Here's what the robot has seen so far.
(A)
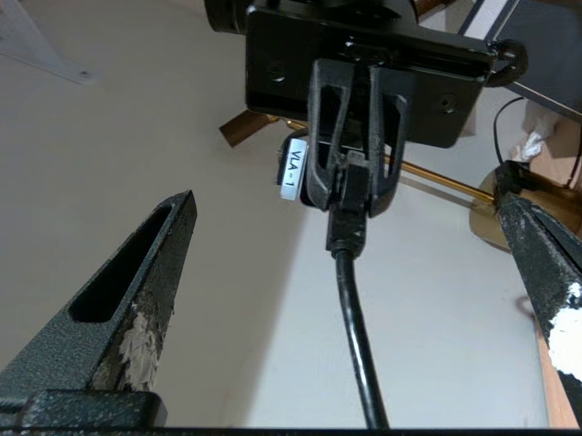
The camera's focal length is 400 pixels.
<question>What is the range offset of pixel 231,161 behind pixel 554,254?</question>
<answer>17.8 inches</answer>
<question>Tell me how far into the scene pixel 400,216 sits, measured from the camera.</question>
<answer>23.2 inches</answer>
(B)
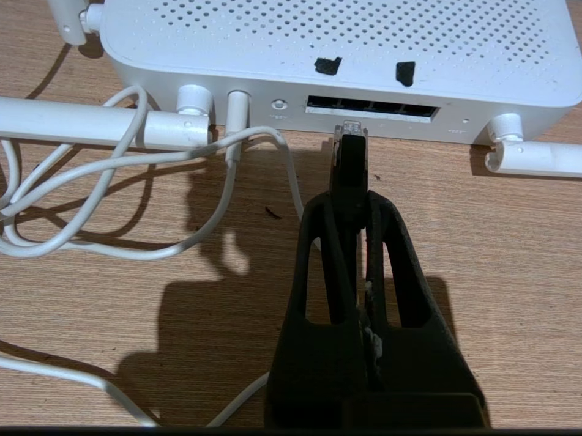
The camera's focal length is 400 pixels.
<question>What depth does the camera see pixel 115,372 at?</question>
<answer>5.6 inches</answer>
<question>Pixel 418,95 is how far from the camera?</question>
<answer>6.0 inches</answer>
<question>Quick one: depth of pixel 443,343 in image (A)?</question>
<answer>19.4 inches</answer>
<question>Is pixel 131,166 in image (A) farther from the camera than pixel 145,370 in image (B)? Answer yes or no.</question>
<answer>yes</answer>
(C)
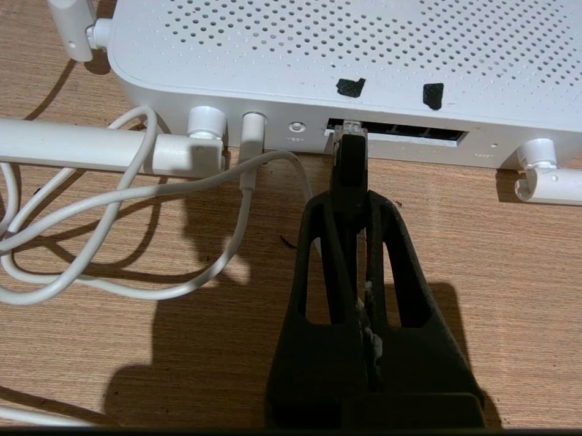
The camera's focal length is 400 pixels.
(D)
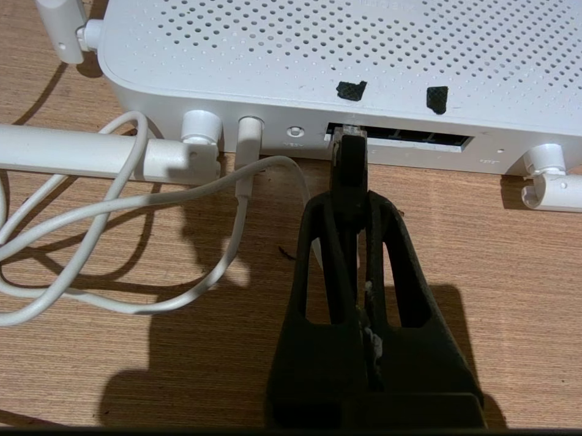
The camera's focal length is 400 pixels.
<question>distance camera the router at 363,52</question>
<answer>5.6 inches</answer>
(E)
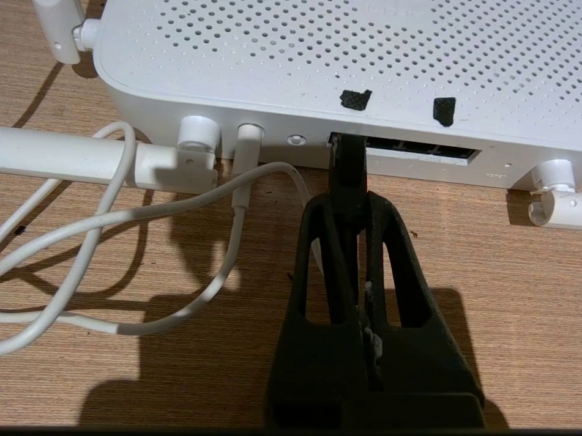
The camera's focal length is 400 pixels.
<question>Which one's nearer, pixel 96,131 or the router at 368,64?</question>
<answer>the router at 368,64</answer>
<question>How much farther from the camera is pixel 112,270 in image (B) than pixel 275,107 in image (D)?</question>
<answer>0.9 inches</answer>
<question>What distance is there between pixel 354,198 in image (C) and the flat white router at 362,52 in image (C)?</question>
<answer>2.5 inches</answer>
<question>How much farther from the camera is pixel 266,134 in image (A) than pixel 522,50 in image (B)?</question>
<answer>16.6 inches</answer>
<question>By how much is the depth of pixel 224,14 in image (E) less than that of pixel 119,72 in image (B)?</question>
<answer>0.8 inches</answer>
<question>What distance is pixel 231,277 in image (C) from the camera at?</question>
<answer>5.9 inches</answer>
